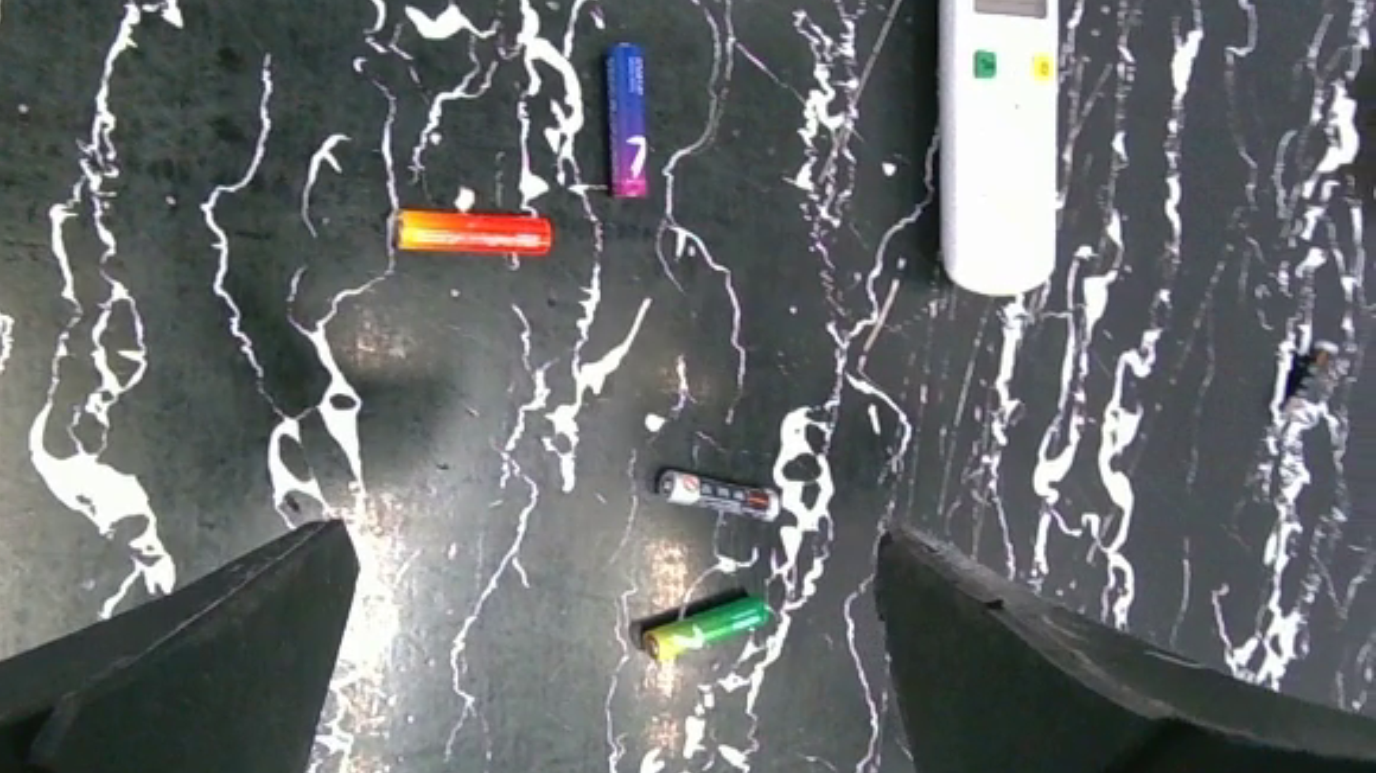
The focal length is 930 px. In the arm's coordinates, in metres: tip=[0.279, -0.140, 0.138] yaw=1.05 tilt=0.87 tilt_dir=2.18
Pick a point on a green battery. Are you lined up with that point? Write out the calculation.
Green battery: at (729, 620)
Spot straight below the gripper: (409, 445)
Offset right in the image ≈ 0.105 m
Offset up in the image ≈ -0.062 m
Image right, in the arm's axes = (cos(yaw), sin(yaw)) = (cos(1.05), sin(1.05)) = (0.498, 0.867)
Image up, in the arm's axes = (-sin(yaw), cos(yaw)) = (-0.867, 0.498)
Move = offset right · image right + offset up · image up = 0.105 · (0.498, 0.867) + (-0.062) · (-0.867, 0.498) = (0.106, 0.060) m
Target = tip + move = (0.279, -0.140) + (0.106, 0.060) = (0.385, -0.080) m
Distance to move = √(0.106² + 0.060²) = 0.122 m
Lined up (within 0.02 m)? 0.122 ≥ 0.02, so no
